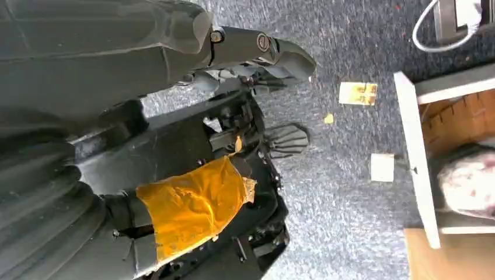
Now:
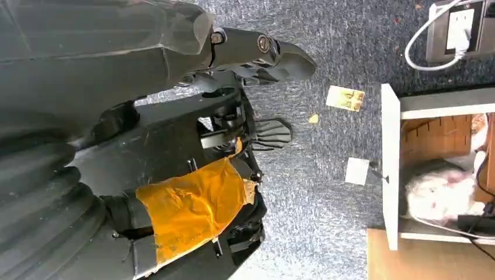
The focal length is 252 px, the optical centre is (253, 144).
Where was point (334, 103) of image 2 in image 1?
[347, 100]
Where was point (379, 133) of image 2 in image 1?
[399, 124]
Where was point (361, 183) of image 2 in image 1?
[389, 180]
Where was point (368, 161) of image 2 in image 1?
[392, 155]
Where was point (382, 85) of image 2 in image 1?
[394, 74]
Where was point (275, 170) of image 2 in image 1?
[297, 177]
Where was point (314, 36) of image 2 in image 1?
[317, 36]
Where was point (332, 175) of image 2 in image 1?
[357, 175]
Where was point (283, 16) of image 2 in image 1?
[284, 23]
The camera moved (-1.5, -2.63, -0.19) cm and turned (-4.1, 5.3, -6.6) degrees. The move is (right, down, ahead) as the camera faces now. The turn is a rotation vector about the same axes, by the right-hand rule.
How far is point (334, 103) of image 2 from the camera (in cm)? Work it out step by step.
Same point in image 1: (347, 100)
Lens distortion: small
With the camera's turn undone = (347, 100) rotated by (4.1, -5.3, 6.6) degrees = (328, 92)
Shift in y = 92 - 103 = -11 px
Pixels from centre = 92 - 144 = -52 px
Depth = (focal length · move down - pixels from centre · move ahead) / shift = (252 · (-2.63) - (-52) · (-0.19)) / (-11) = (-662.76 - 9.88) / (-11) = -672.64 / (-11) = 61.1 cm
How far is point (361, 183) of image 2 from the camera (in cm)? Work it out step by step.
Same point in image 1: (389, 180)
Lens distortion: small
With the camera's turn undone = (389, 180) rotated by (4.1, -5.3, 6.6) degrees = (356, 174)
Shift in y = 174 - 183 = -9 px, too small to triangulate
Depth by eye ≈ 69.9 cm
